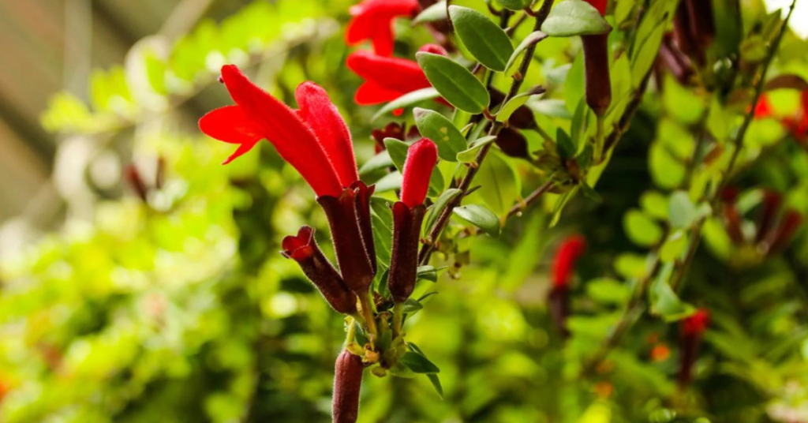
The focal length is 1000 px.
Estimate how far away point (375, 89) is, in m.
0.28
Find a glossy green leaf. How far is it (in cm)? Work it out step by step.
Location: (454, 83)
Opposite edges: (416, 54), (485, 107)
Span in the image = √((485 - 416)² + (107 - 54)²) = 87 px
Actual span ≈ 2.1 cm
Depth = focal length · actual span / span in the image = 1000 · 2.1 / 87 = 24.1 cm
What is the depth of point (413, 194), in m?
0.23
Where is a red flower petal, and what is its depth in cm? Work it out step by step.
Location: (282, 131)
Opposite edges: (223, 66), (339, 192)
Span in the image = √((339 - 223)² + (192 - 66)²) = 171 px
Actual span ≈ 3.9 cm
Depth = focal length · actual span / span in the image = 1000 · 3.9 / 171 = 22.8 cm
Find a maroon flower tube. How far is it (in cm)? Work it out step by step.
Location: (409, 219)
Opposite edges: (397, 301), (423, 138)
Span in the image = √((423 - 397)² + (301 - 138)²) = 165 px
Actual span ≈ 3.7 cm
Depth = focal length · actual span / span in the image = 1000 · 3.7 / 165 = 22.4 cm
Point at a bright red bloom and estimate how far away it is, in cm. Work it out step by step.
Location: (288, 131)
Opposite edges: (223, 80), (356, 165)
Span in the image = √((356 - 223)² + (165 - 80)²) = 158 px
Actual span ≈ 3.6 cm
Depth = focal length · actual span / span in the image = 1000 · 3.6 / 158 = 22.8 cm
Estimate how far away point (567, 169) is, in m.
0.27
